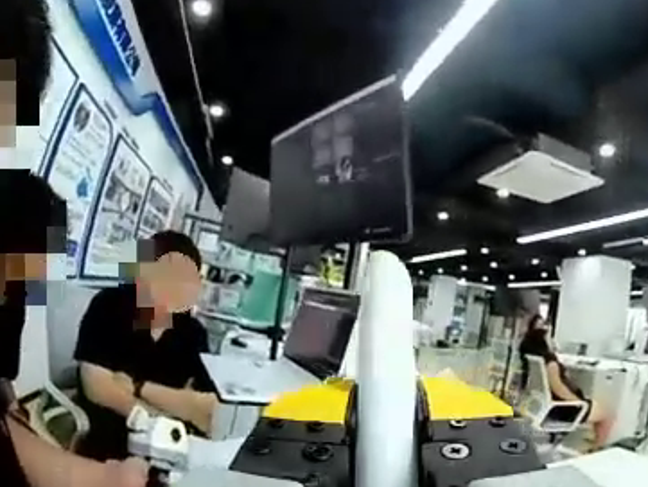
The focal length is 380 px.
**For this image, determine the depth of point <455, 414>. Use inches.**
3.2 in

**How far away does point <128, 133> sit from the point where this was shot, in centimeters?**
257.6 cm

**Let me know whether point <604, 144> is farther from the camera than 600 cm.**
nope

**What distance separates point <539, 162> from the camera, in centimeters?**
278.7 cm

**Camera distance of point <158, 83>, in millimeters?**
2833 mm

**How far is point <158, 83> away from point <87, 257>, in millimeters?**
1558 mm

